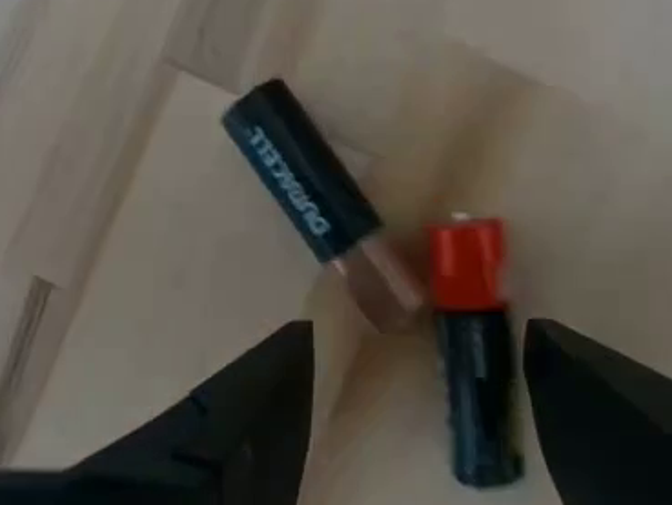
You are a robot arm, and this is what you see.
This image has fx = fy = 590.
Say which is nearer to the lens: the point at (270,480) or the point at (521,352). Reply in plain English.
The point at (270,480) is the nearer one.
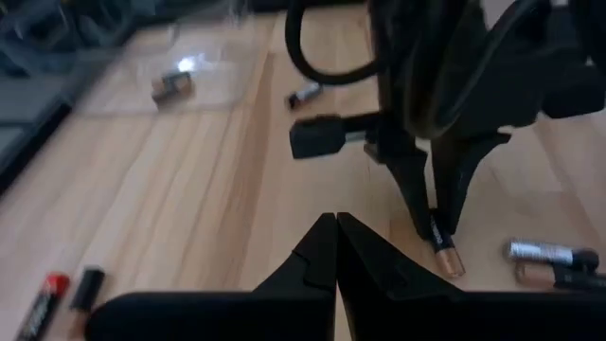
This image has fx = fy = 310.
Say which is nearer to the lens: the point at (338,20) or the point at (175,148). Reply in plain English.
The point at (175,148) is the nearer one.
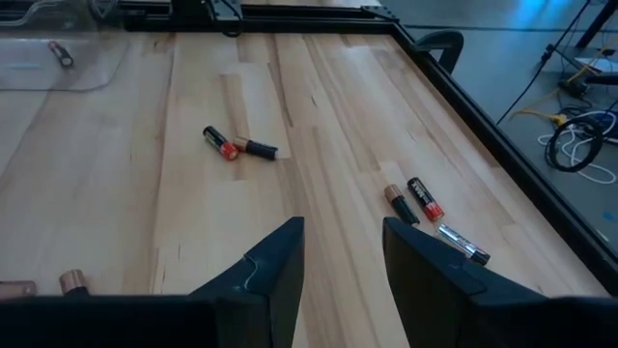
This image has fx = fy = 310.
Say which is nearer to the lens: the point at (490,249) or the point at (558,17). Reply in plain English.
The point at (490,249) is the nearer one.
